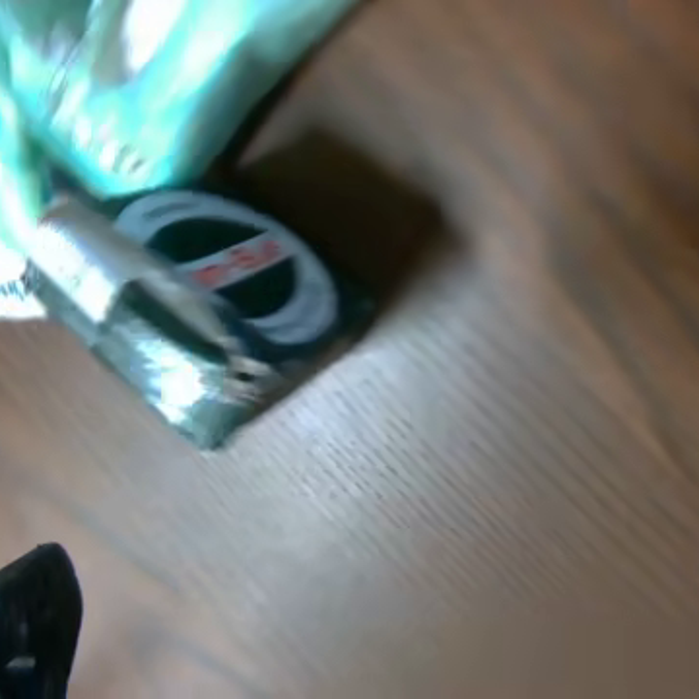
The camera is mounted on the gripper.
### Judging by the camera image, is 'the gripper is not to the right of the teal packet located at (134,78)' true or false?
False

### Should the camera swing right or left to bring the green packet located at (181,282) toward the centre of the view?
Left

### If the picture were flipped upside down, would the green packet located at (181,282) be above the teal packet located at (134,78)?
Yes

